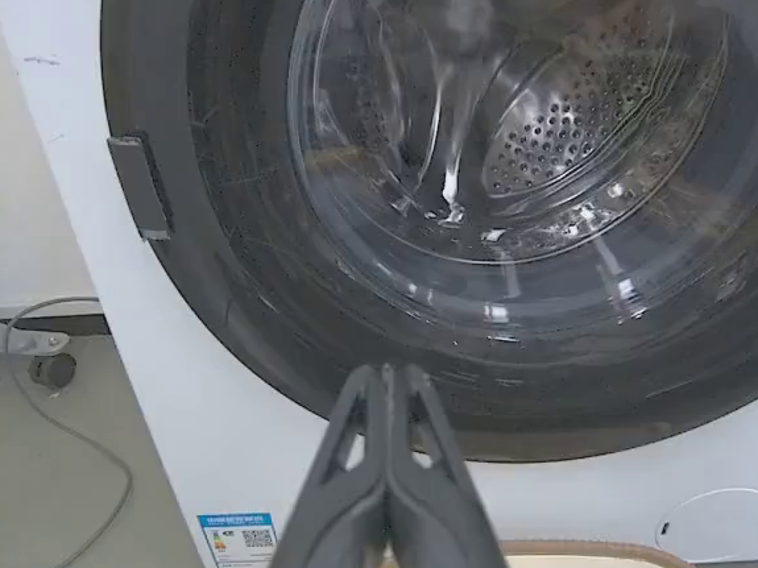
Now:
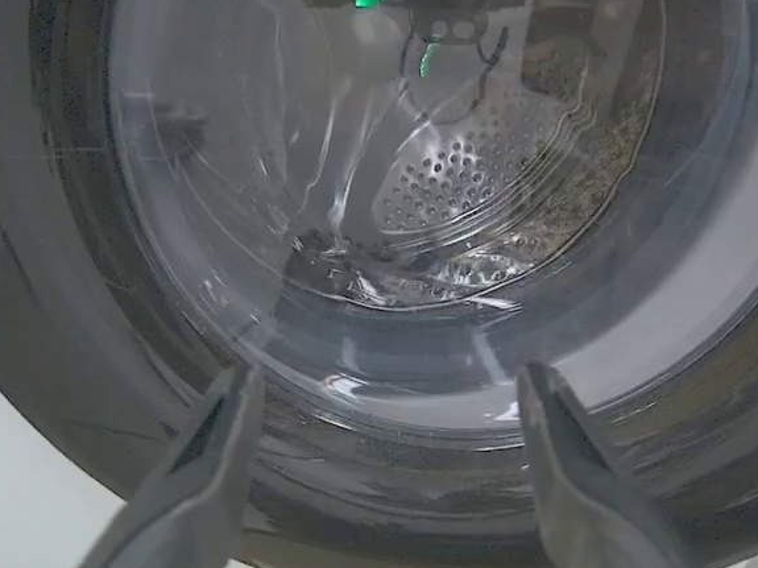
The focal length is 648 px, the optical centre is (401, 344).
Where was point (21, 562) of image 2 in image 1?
[246, 488]
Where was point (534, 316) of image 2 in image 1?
[633, 258]
